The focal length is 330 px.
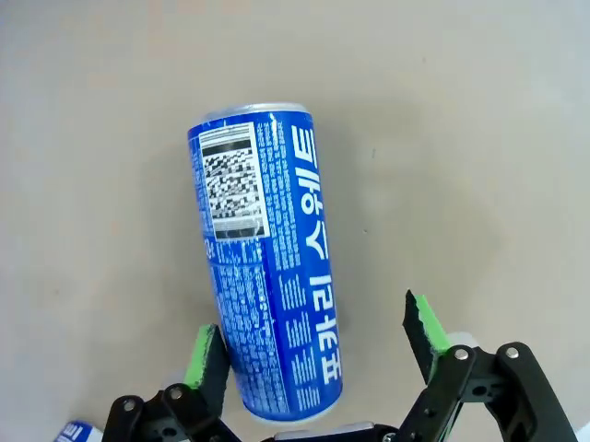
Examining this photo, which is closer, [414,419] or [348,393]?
[414,419]

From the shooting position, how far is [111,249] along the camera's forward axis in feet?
0.568

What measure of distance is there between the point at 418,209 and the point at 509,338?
0.383 ft

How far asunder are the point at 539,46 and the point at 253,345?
9.90 inches

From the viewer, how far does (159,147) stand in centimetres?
16.5

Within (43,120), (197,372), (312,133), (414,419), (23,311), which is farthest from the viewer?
(23,311)

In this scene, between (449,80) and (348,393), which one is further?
(348,393)

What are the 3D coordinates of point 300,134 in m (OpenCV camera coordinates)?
(0.000, -0.038, 0.122)

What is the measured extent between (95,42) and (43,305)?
176 millimetres

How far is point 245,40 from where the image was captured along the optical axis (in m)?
0.156

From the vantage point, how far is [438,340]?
4.11 inches

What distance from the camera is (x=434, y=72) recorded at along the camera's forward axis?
161mm

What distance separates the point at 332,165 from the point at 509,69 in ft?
0.433

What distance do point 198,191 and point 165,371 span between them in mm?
128

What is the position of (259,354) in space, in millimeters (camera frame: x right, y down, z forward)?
(-17, 47, 126)

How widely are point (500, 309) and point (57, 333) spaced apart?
11.79 inches

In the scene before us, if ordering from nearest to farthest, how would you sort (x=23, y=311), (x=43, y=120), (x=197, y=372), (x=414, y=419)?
(x=414, y=419)
(x=197, y=372)
(x=43, y=120)
(x=23, y=311)

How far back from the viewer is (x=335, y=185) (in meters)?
0.171

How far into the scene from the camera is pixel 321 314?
132 mm

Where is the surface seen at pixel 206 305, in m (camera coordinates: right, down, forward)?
(-0.053, 0.039, 0.180)

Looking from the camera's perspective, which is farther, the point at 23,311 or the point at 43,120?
the point at 23,311

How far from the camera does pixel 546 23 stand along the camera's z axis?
154 mm

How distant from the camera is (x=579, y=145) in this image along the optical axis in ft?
0.554
